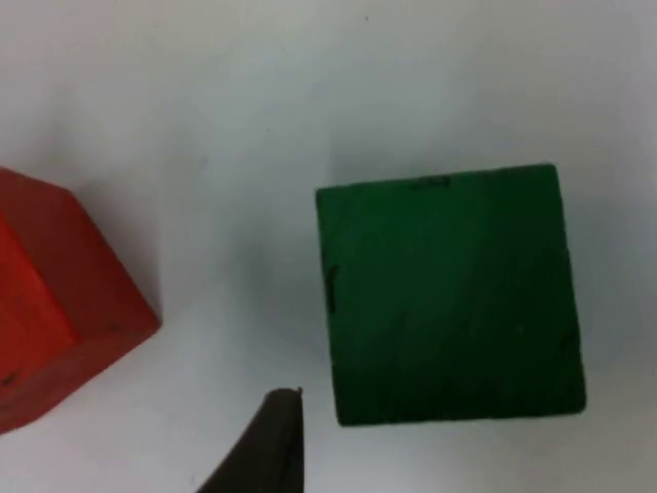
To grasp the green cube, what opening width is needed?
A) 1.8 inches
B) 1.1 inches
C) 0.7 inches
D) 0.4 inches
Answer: A)
